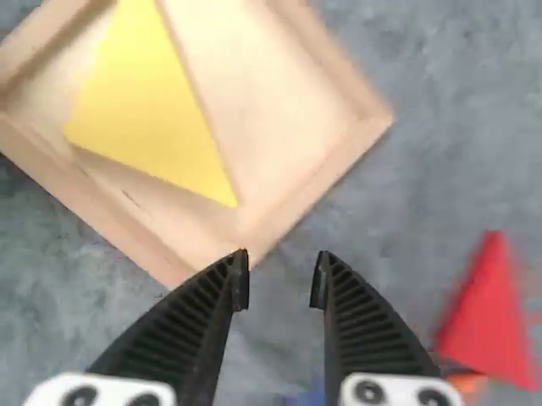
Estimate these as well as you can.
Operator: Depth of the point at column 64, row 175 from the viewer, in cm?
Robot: 15.0 centimeters
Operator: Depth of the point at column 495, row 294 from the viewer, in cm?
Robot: 19.1 centimeters
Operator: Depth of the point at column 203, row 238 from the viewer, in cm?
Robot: 16.6 centimeters
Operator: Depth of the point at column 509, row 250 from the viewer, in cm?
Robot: 20.0 centimeters
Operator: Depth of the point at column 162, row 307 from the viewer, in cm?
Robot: 9.6 centimeters
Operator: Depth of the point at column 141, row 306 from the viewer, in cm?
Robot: 16.4 centimeters
